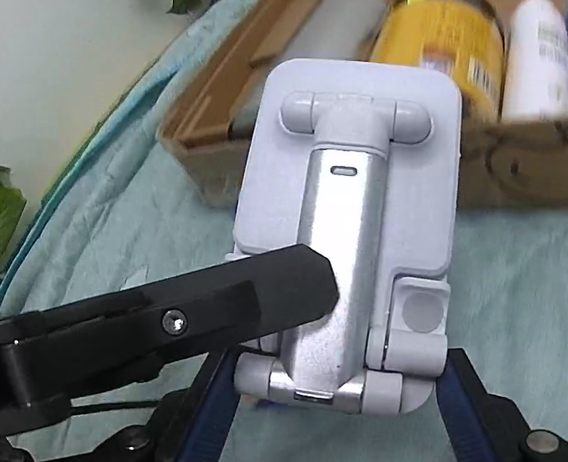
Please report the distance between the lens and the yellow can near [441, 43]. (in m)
0.212 m.

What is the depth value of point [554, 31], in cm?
22.1 cm.

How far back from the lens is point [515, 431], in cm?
7.3 cm.

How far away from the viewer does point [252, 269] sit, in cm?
10.0 cm.

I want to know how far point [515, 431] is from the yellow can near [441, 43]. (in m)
0.204 m.

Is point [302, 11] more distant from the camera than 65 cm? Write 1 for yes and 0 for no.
0

